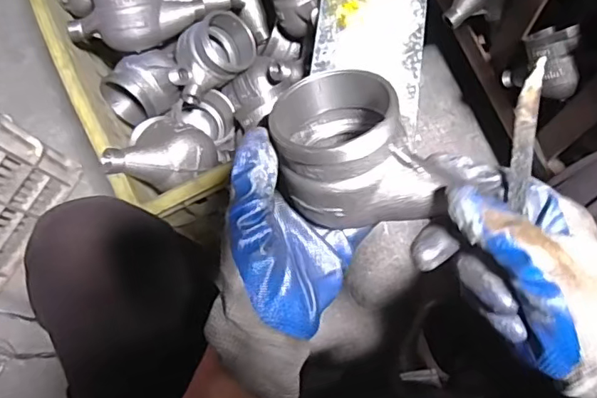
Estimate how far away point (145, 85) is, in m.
0.63
